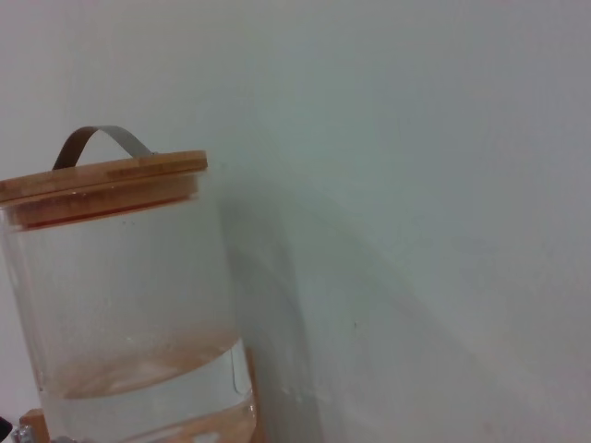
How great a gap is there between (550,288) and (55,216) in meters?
0.323

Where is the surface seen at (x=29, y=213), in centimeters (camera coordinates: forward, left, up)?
(35.8, 17.3, 0.7)

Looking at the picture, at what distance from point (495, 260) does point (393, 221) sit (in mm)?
77

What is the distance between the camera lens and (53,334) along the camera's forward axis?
37.5cm

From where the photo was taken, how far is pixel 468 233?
1.291 feet

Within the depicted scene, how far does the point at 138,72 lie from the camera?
1.758ft

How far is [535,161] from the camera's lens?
36.1 centimetres

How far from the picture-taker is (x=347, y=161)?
0.433 meters

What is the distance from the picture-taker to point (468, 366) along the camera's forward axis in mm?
415

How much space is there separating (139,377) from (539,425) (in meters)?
0.277

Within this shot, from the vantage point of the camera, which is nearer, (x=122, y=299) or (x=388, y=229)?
(x=122, y=299)

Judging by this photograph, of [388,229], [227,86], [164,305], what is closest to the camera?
[164,305]

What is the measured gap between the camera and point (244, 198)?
498 mm

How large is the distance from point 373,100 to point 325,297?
16.8cm

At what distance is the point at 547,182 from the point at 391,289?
0.139m

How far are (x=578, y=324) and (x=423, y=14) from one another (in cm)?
22.9

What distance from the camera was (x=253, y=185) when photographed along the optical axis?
488mm

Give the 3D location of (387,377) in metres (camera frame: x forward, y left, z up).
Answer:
(0.456, -0.069, -0.125)

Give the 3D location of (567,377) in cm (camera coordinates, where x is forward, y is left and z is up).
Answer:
(37.8, -17.8, -10.2)

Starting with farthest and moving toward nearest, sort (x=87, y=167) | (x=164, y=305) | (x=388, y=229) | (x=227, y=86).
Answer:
(x=227, y=86) > (x=388, y=229) > (x=164, y=305) > (x=87, y=167)

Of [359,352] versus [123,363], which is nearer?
[123,363]

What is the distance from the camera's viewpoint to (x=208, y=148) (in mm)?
508

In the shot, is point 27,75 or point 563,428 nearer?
point 563,428
